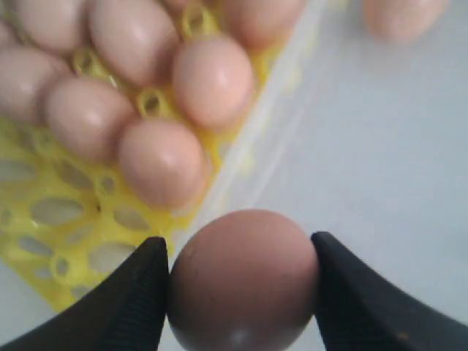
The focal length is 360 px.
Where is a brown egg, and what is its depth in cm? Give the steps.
Pixel: (243, 289)
Endpoints: (171, 280), (317, 280)
Size in the image = 317 - 171 = 146 px
True size ~ 4.1 cm
Depth = focal length * true size / size in the image = 360 * 4.1 / 146 = 10.1 cm
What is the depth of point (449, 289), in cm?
19.1
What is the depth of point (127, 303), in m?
0.080
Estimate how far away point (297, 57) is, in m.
0.222
